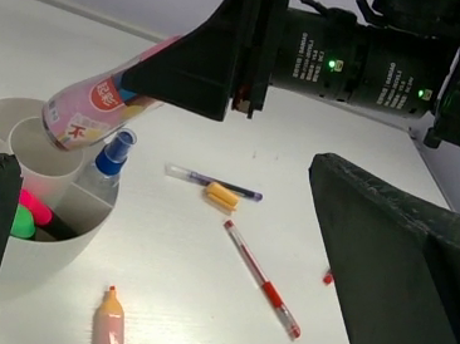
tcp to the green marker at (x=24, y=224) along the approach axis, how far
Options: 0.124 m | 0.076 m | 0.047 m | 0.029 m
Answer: 0.076 m
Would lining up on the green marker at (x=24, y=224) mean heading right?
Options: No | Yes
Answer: No
